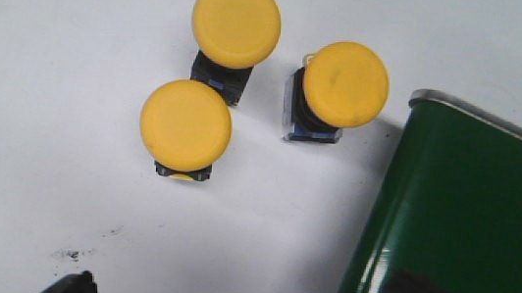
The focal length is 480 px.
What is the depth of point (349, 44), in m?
0.215
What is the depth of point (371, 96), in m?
0.214
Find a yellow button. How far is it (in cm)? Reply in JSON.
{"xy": [235, 13], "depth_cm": 20.6}
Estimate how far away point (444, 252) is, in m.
0.217
